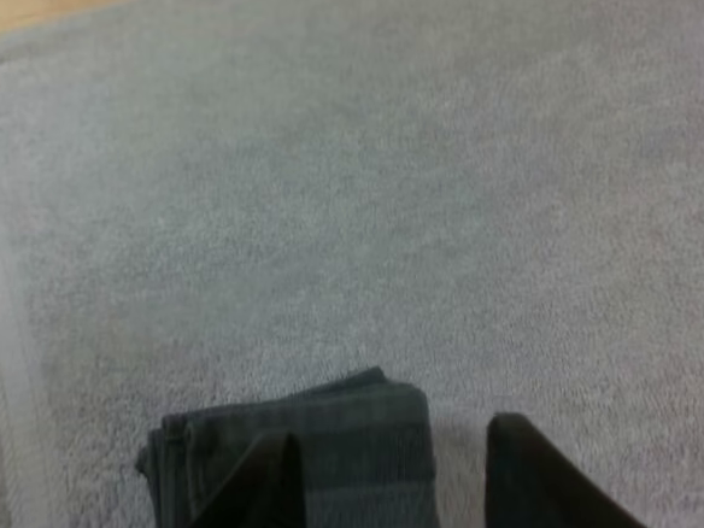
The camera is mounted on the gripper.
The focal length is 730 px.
From the lens, pixel (x=364, y=226) is about 39.2 cm away.
From the lens, pixel (x=459, y=282) is about 37.2 cm away.
From the lens, pixel (x=564, y=327) is about 35.7 cm away.
